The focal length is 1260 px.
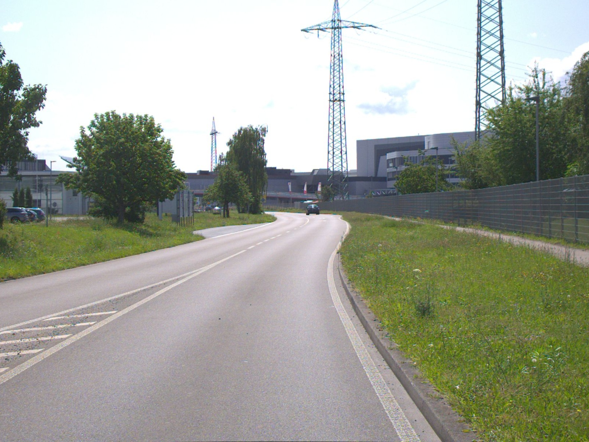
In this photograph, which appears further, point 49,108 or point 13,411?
point 49,108

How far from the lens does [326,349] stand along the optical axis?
1335 cm

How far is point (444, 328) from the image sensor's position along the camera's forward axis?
42.7 ft

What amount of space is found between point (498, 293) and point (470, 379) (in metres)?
8.42

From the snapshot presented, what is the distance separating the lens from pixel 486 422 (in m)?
7.82

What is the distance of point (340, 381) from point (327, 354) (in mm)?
1935

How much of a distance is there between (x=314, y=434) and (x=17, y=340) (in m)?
6.94

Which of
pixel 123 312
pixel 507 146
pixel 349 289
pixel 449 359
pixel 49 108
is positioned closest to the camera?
pixel 449 359

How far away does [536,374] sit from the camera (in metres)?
9.92

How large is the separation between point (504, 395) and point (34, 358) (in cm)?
572

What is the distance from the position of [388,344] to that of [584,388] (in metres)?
4.04

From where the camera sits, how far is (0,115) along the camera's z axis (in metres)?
41.2

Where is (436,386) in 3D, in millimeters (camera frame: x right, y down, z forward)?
(1096, 1274, 9773)

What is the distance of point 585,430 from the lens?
7632 millimetres

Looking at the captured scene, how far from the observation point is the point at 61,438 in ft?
27.2

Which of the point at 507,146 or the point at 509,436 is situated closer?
the point at 509,436

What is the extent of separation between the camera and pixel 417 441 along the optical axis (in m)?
8.19

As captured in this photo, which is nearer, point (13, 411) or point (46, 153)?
point (13, 411)

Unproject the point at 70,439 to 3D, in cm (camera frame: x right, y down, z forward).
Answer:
(-148, 143, 829)

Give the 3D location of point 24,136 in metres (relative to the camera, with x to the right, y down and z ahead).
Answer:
(-9.09, -2.80, 42.21)

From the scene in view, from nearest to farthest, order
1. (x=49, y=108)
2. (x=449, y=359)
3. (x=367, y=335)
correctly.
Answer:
(x=449, y=359)
(x=367, y=335)
(x=49, y=108)

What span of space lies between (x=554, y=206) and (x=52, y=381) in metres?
33.9

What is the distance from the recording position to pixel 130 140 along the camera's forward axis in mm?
65961
